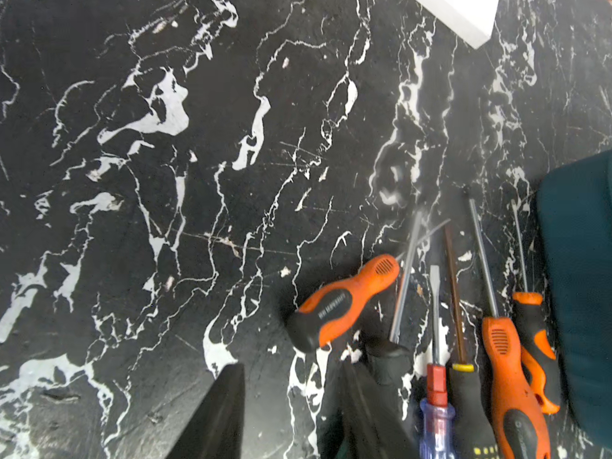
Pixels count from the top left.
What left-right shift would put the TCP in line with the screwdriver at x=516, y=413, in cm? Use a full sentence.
The sideways correction needed to align the end effector with the screwdriver at x=516, y=413 is 15.1 cm right.
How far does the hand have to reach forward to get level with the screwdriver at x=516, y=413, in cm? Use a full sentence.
The approach-axis offset between the TCP and the screwdriver at x=516, y=413 is 6.6 cm.
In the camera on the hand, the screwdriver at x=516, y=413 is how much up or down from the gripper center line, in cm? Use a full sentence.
For the arm to point straight at the screwdriver at x=516, y=413, its up/down shift in the gripper's own frame is 12.7 cm down.
